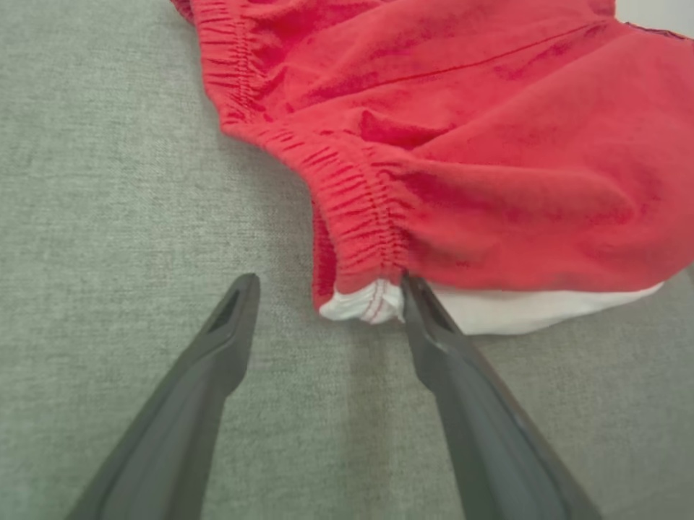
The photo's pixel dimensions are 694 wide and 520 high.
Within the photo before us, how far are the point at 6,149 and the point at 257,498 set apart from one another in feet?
0.443

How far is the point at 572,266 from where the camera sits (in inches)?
5.51

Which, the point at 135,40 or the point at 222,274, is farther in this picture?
the point at 135,40

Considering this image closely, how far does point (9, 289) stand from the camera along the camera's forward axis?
85 mm

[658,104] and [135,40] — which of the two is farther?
[658,104]

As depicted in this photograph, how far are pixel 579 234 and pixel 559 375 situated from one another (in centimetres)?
5.5

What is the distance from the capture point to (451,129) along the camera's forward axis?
0.149 m

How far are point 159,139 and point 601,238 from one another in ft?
0.578

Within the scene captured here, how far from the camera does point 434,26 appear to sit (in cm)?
17.3

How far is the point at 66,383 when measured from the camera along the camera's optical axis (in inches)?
3.13

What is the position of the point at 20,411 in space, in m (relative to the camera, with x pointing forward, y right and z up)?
(0.074, -0.079, -0.037)

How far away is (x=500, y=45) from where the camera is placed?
7.47 inches

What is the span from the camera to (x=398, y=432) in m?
0.103

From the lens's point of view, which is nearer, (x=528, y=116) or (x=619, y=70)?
(x=528, y=116)

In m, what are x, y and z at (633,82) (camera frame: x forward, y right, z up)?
(0.204, 0.159, 0.099)

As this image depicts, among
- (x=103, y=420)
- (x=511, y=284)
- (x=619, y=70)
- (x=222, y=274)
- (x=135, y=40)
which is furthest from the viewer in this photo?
(x=619, y=70)

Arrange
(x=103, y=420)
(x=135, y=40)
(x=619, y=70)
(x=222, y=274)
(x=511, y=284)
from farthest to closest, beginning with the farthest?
(x=619, y=70), (x=135, y=40), (x=511, y=284), (x=222, y=274), (x=103, y=420)

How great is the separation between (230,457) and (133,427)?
0.121 feet

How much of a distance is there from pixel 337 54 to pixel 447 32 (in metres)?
0.063

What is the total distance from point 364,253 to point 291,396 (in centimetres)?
4.5

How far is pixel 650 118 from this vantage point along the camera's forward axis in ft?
0.623

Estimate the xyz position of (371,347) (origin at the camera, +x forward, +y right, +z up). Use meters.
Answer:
(0.111, 0.008, -0.028)

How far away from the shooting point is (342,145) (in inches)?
4.17
